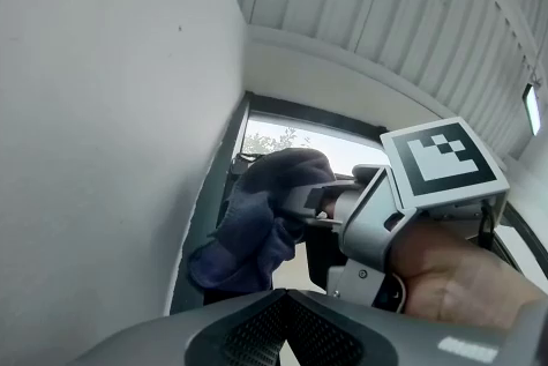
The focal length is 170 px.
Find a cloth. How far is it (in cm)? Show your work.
Location: (253, 240)
Endpoints: (229, 200), (297, 241)
Size in pixels = √((297 − 229)² + (241 − 200)²) = 79 px
True size ≈ 7.9 cm
Distance from the camera = focal length × true size / size in pixels = 170 × 7.9 / 79 = 17.0 cm
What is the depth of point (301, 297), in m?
0.096
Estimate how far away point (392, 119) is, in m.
1.073
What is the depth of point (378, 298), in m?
0.097
